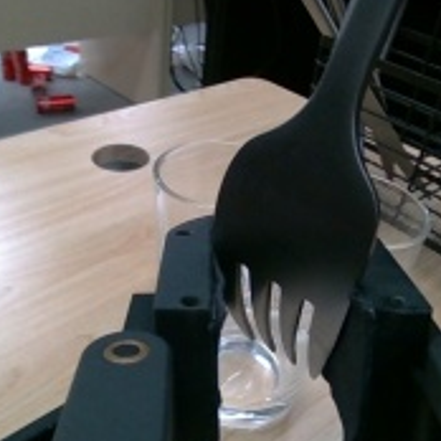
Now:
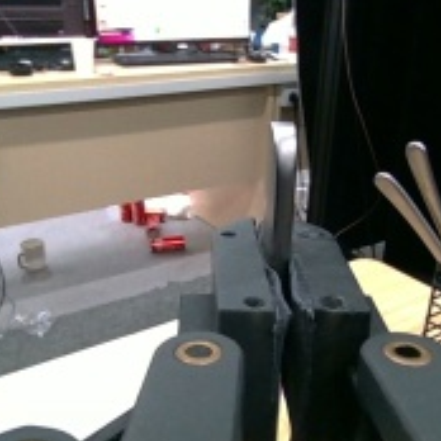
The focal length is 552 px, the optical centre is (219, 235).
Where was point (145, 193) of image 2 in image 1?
[23, 41]
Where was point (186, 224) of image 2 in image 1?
[76, 83]
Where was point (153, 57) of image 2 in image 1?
out of view
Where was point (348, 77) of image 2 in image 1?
out of view
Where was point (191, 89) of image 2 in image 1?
out of view
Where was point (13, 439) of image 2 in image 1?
on the gripper
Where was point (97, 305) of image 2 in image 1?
out of view
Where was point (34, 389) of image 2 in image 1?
out of view
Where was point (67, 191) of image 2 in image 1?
out of view
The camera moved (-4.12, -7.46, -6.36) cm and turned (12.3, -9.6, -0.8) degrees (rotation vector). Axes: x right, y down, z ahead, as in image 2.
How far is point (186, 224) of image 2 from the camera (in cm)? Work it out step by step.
In image 1: (76, 83)
Lens distortion: small
Corrected for the turn = (76, 83) rotated by (-12.3, 9.6, 0.8) degrees = (176, 207)
Parallax in y = 207 - 224 = -17 px
Pixels from centre = 207 - 235 = -28 px
Depth = (focal length · move down - pixels from centre · move ahead) / parallax = (552 · (-7.46) - (-28) · (-6.36)) / (-17) = (-4117.92 - 178.08) / (-17) = -4296 / (-17) = 252.7 cm
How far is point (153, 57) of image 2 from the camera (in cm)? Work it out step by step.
In image 1: out of view, so can't triangulate
Depth by eye ≈ 202.0 cm
